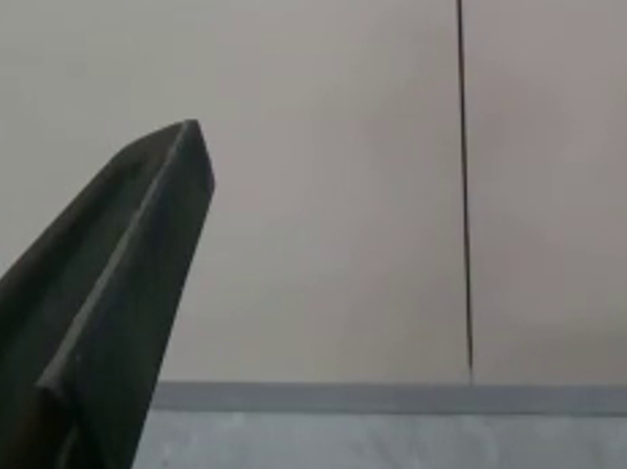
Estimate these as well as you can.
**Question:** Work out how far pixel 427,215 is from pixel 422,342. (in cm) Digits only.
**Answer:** 14.5

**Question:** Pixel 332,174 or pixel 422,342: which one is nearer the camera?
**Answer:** pixel 332,174

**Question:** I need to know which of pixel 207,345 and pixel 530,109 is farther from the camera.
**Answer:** pixel 207,345

